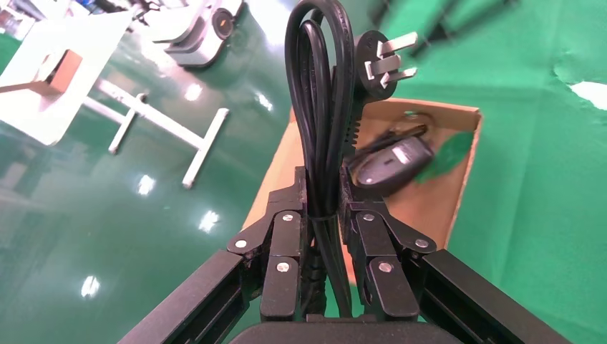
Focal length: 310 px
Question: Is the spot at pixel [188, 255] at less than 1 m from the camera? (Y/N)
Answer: Y

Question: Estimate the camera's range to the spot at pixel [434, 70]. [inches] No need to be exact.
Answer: It's 19 in away.

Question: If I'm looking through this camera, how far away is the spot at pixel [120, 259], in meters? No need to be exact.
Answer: Estimated at 0.64 m.

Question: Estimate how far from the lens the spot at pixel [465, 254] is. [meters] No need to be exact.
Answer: It's about 0.37 m away.

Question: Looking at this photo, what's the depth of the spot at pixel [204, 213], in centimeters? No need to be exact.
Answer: 58 cm, roughly.

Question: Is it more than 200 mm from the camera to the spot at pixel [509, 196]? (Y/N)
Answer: Y

